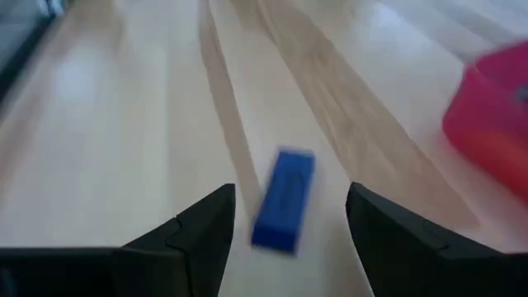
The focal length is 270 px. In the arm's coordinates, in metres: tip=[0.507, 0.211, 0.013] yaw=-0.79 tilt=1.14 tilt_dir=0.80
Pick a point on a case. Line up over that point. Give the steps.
Case: at (491, 116)
Spot straight below the gripper: (290, 219)
Error right in the picture ≈ 0.095 m
Error up in the picture ≈ 0.034 m
Picture right, in the arm's axes = (cos(yaw), sin(yaw)) = (cos(-0.79), sin(-0.79)) = (0.704, -0.710)
Picture up, in the arm's axes = (-sin(yaw), cos(yaw)) = (0.710, 0.704)
Move = error right × picture right + error up × picture up = 0.095 × (0.704, -0.710) + 0.034 × (0.710, 0.704) = (0.091, -0.044) m
Goal = tip + move = (0.507, 0.211) + (0.091, -0.044) = (0.598, 0.167) m
Distance to move = √(0.091² + (-0.044)²) = 0.101 m
Already lined up (within 0.02 m)? 0.101 ≥ 0.02, so no
